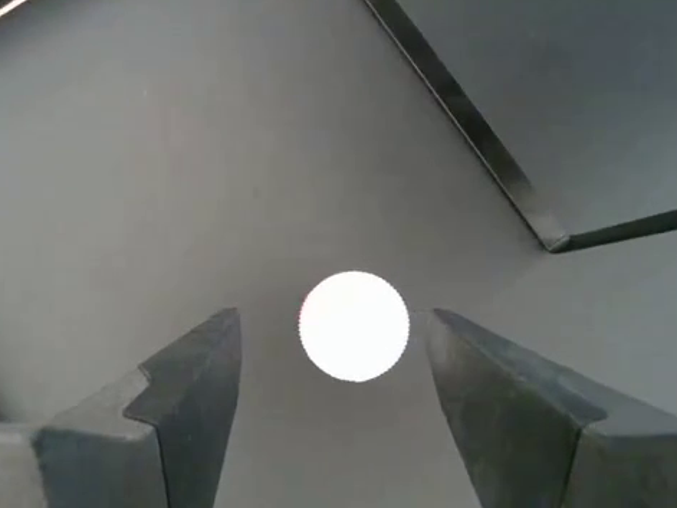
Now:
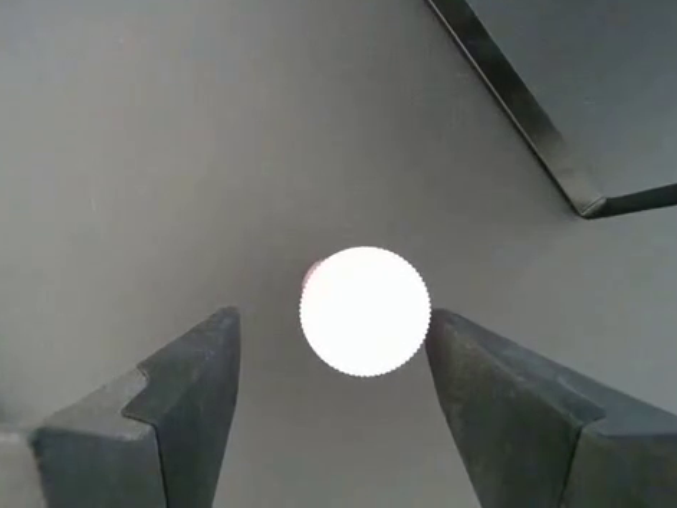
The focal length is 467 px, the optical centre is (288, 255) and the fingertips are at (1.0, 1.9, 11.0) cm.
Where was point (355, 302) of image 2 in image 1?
[346, 313]
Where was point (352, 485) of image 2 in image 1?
[351, 485]
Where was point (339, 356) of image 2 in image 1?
[335, 363]
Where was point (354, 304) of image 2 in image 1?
[345, 314]
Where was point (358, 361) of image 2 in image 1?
[351, 368]
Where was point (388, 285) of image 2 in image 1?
[374, 305]
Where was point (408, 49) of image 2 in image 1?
[395, 104]
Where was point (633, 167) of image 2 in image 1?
[592, 208]
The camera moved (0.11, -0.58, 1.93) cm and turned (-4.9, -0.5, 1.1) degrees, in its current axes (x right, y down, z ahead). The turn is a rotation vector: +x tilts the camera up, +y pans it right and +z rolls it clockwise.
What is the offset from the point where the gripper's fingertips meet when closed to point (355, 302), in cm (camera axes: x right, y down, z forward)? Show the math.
Same point in image 1: (346, 313)
Lens distortion: small
Corrected for the turn = (346, 313) rotated by (4.9, 0.5, -1.1) degrees = (350, 272)
Parallax in y = 272 - 302 = -30 px
Pixels from centre = 272 - 255 = 17 px
Depth = (focal length × move down - pixels from centre × move ahead) / parallax = (467 × (-0.58) - 17 × 1.93) / (-30) = (-270.86 - 32.81) / (-30) = -303.67 / (-30) = 10.1 cm
Right of the camera = (x - centre x) × depth / focal length = (355 - 288) × 10.1 / 467 = 1.4 cm
Down from the camera = (y - centre y) × depth / focal length = (302 - 255) × 10.1 / 467 = 1.0 cm
Offset = (right, down, depth) - fingertips = (1.4, 1.0, 10.1) - (1.0, 1.9, 11.0) = (0.4, -0.9, -0.9) cm
Between the fingers? maybe
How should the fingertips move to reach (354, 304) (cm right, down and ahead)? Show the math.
Same point in image 1: (345, 314)
Lens distortion: small
Corrected for the turn = (345, 314) rotated by (4.9, 0.5, -1.1) degrees = (349, 273)
Parallax in y = 273 - 304 = -31 px
Pixels from centre = 273 - 255 = 18 px
Depth = (focal length × move down - pixels from centre × move ahead) / parallax = (467 × (-0.58) - 18 × 1.93) / (-31) = (-270.86 - 34.74) / (-31) = -305.6 / (-31) = 9.9 cm
Right of the camera = (x - centre x) × depth / focal length = (354 - 288) × 9.9 / 467 = 1.4 cm
Down from the camera = (y - centre y) × depth / focal length = (304 - 255) × 9.9 / 467 = 1.0 cm
Offset = (right, down, depth) - fingertips = (1.4, 1.0, 9.9) - (1.0, 1.9, 11.0) = (0.4, -0.9, -1.1) cm
Between the fingers? maybe
